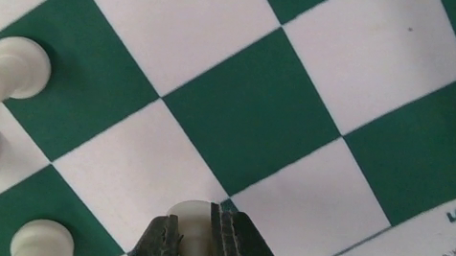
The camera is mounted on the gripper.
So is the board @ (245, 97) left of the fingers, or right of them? right
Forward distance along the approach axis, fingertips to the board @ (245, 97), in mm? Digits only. 30
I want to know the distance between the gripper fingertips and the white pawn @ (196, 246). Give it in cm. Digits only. 0.4
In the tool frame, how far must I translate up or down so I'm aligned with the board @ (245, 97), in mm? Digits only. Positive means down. -22
